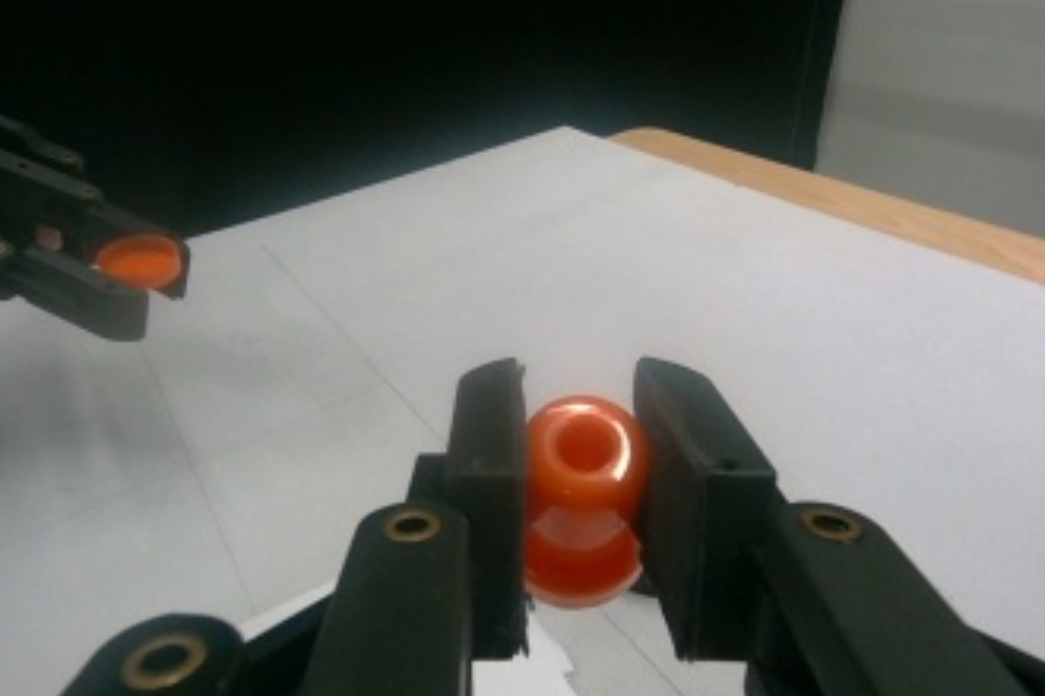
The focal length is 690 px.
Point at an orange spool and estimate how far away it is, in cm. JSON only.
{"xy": [587, 438], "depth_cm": 9.6}
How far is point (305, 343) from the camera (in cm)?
36.0
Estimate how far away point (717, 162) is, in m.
0.557
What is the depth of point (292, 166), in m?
0.615
